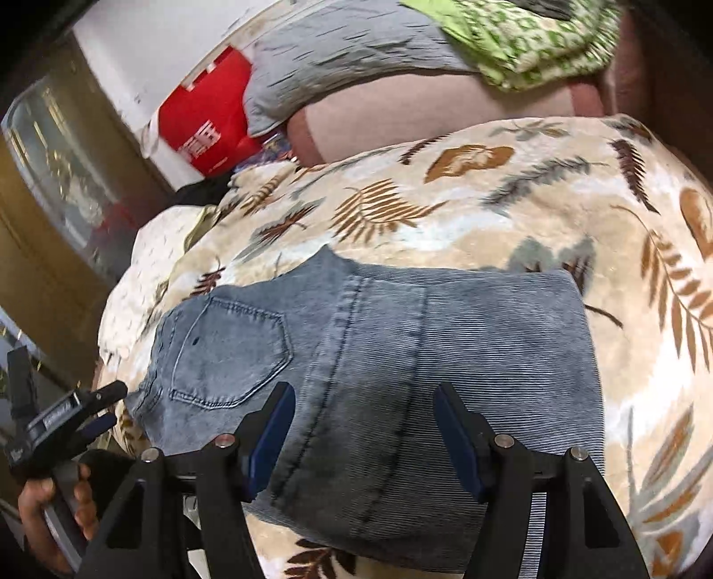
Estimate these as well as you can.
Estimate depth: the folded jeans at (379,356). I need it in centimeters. 17.1 cm.
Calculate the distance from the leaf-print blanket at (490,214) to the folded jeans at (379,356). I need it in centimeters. 16.6 cm.
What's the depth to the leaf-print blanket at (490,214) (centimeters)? 21.9 cm.
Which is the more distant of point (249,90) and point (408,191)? Point (249,90).
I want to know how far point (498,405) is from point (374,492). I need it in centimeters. 7.9 cm.
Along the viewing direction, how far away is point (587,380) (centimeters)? 10.6 cm.
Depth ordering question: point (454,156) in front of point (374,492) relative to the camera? No.
